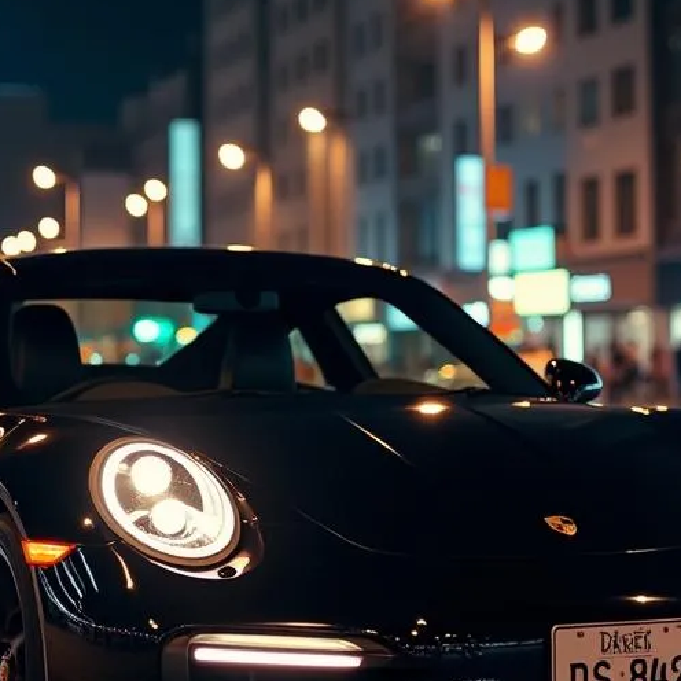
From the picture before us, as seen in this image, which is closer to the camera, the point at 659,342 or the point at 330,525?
the point at 330,525

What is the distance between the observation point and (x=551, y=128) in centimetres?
7245

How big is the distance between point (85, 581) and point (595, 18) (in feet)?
214

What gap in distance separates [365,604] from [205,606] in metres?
0.34

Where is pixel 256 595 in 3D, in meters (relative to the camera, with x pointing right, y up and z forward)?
(-0.18, -0.53, 5.25)

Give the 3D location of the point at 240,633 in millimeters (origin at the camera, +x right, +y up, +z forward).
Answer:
(-207, -608, 5193)

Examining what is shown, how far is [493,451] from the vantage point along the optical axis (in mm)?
5823

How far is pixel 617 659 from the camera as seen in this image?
5188mm

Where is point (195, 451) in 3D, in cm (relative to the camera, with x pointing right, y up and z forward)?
(-33, -25, 573)

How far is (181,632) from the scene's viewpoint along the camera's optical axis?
17.2 feet

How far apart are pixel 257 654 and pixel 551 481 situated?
873mm

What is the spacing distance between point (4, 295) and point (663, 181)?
59.5 meters

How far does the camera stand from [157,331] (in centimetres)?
813

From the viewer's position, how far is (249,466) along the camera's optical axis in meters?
5.68

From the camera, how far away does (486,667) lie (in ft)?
16.8

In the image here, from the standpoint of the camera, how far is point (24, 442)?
600 cm

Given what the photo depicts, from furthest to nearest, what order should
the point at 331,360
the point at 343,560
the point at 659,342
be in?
the point at 659,342
the point at 331,360
the point at 343,560

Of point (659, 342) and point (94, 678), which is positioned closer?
point (94, 678)

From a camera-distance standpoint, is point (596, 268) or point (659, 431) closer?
point (659, 431)

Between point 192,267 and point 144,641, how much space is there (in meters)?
2.29

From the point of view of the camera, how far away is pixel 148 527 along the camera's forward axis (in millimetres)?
5477

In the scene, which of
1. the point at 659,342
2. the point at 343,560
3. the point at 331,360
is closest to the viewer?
the point at 343,560

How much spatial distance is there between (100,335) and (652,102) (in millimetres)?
59526
